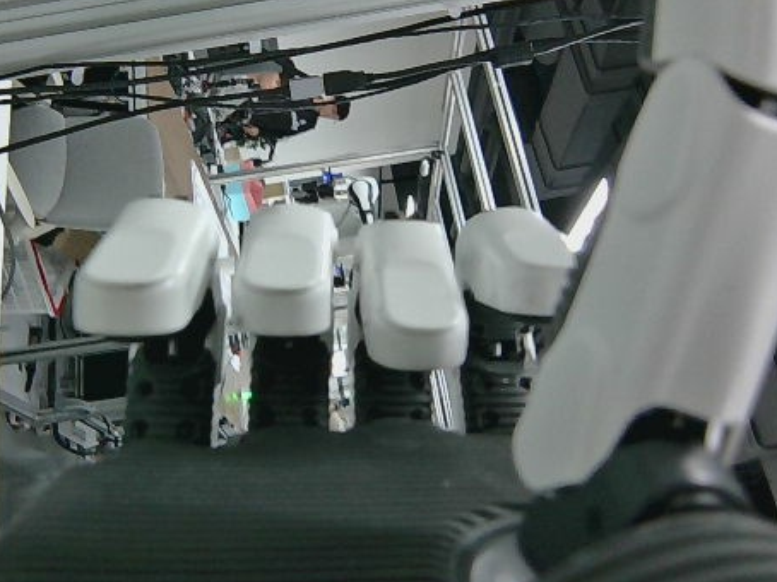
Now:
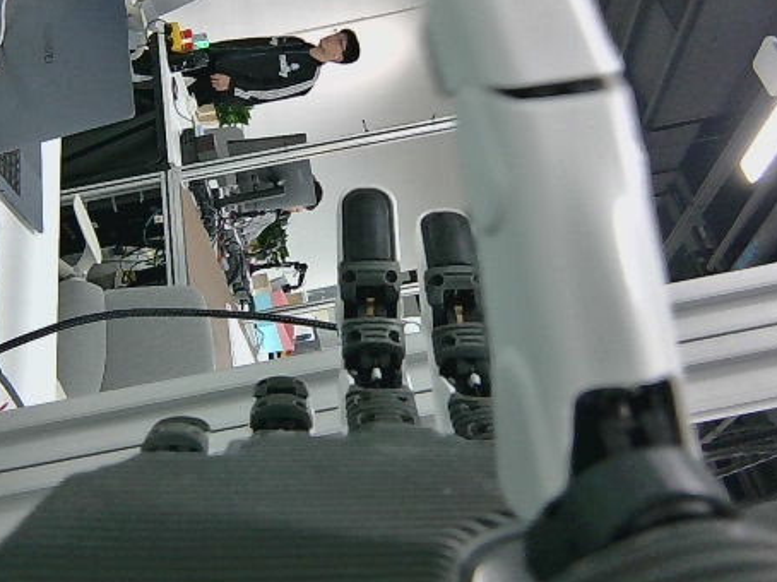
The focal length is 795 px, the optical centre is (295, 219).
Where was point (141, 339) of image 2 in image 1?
[98, 159]
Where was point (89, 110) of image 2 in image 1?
out of view
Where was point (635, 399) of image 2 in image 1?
on the gripper
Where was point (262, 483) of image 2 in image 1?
on the gripper
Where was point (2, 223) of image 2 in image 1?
out of view
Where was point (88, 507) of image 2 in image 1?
on the gripper
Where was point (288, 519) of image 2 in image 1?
on the gripper
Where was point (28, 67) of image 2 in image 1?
out of view
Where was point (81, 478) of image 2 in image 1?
on the gripper
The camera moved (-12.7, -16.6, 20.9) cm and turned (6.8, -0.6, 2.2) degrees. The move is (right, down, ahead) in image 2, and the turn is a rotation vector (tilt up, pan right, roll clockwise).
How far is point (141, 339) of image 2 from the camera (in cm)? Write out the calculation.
In image 1: (98, 159)
Lens distortion: small
Corrected for the turn = (98, 159) rotated by (-6.8, 0.6, -2.2) degrees = (107, 261)
Parallax in y = 261 - 339 = -78 px
Pixels from centre = 261 - 219 = 42 px
Depth = (focal length · move down - pixels from centre · move ahead) / parallax = (795 · (-16.6) - 42 · 20.9) / (-78) = (-13197 - 877.8) / (-78) = -14074.8 / (-78) = 180.4 cm
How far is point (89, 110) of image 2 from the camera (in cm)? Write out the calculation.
In image 1: out of view, so can't triangulate
Depth ≈ 98.9 cm
